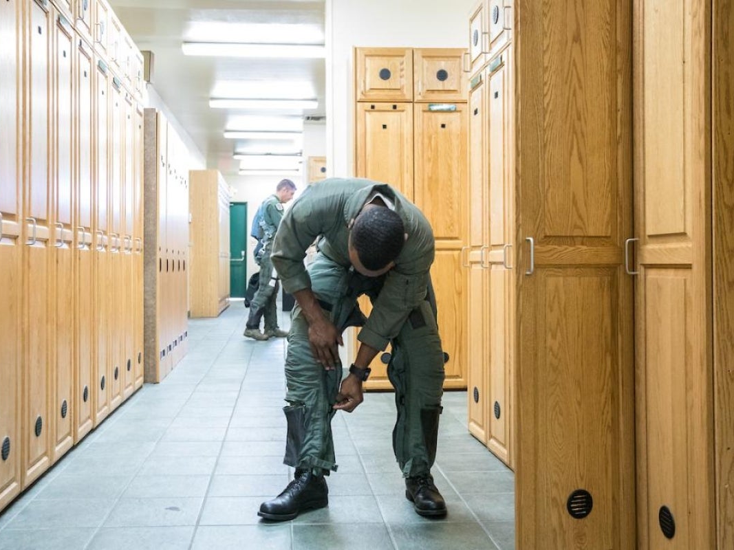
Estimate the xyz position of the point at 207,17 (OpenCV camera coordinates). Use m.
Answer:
(-1.71, -2.76, 7.34)

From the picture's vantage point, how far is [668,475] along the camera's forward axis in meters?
1.79

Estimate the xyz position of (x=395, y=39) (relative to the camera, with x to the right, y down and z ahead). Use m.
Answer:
(0.25, -2.01, 5.86)

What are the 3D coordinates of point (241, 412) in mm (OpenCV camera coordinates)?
(-802, 874, 4369)

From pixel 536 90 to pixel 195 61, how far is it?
7.74 metres

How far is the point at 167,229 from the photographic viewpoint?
585 cm

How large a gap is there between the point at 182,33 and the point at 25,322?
592cm

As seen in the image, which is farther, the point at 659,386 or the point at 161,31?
the point at 161,31

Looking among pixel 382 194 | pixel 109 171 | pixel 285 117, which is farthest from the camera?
pixel 285 117

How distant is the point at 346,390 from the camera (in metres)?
2.44

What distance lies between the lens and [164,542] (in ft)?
7.47

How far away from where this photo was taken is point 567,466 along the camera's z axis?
195 centimetres

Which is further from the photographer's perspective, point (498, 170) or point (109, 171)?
point (109, 171)

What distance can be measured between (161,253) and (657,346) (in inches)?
177

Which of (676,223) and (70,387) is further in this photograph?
(70,387)

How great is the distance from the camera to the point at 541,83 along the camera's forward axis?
1.95 m

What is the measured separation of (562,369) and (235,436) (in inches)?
89.9

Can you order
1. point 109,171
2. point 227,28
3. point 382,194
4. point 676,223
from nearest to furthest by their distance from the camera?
1. point 676,223
2. point 382,194
3. point 109,171
4. point 227,28

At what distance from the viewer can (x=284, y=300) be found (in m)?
12.0

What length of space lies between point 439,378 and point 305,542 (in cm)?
76

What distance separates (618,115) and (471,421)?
2272 mm

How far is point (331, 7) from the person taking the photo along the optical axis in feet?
19.4

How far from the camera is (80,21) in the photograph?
3.55 metres
